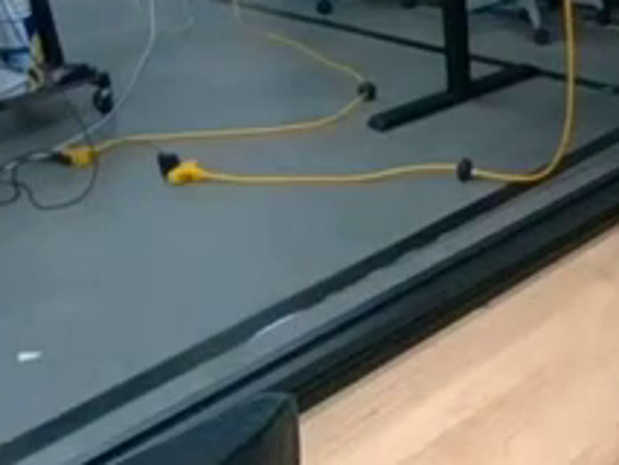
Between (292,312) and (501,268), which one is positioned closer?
(501,268)

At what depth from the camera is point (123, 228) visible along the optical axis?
2461 mm

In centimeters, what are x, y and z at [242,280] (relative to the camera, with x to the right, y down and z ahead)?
(-13.3, 10.7, 214.2)

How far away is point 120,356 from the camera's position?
6.334 feet

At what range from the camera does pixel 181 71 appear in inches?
141.30

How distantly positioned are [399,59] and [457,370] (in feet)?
10.636

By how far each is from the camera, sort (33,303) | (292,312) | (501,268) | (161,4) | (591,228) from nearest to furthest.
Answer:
1. (501,268)
2. (591,228)
3. (292,312)
4. (33,303)
5. (161,4)

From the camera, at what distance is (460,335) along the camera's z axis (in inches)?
16.51

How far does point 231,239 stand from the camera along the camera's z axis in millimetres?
2330

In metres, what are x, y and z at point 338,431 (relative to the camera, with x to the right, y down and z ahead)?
(0.012, 0.078, 0.374)

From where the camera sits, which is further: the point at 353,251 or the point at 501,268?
the point at 353,251

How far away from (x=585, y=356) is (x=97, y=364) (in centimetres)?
161.2

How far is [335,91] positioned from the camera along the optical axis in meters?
3.265

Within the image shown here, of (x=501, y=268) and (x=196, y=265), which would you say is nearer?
(x=501, y=268)

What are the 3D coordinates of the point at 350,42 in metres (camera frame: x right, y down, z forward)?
(0.176, -0.745, 3.795)

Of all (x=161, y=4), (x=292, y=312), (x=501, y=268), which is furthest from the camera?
(x=161, y=4)

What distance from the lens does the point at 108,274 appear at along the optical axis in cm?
224.3

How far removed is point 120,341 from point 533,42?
7.113ft

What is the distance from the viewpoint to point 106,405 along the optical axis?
5.859 feet

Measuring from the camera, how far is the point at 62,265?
91.14 inches

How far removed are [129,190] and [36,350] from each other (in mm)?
766

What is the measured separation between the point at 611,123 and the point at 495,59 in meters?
0.657

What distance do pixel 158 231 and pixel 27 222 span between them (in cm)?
35.4
